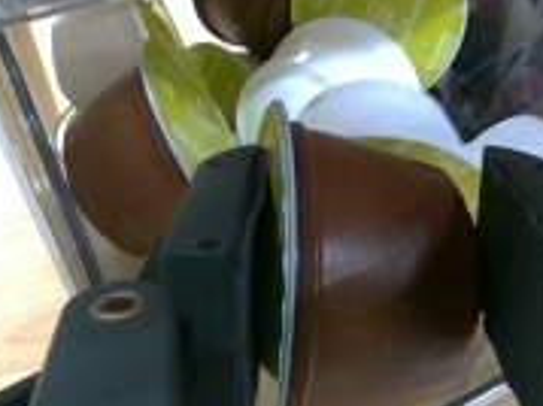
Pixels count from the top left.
> Of the brown coffee capsule located at (386, 304) and the spot at (225, 95), which is a longer way from the camera?
The spot at (225, 95).
> Measure how far the spot at (532, 213) and the brown coffee capsule located at (386, 304) are from each other. Give it in inches.
0.9 inches.
> I'd like the distance from the camera to the spot at (19, 313). Give it in inches.
8.6 inches.
> please estimate depth for the spot at (329, 1)
Give it in inches.
7.4 inches.
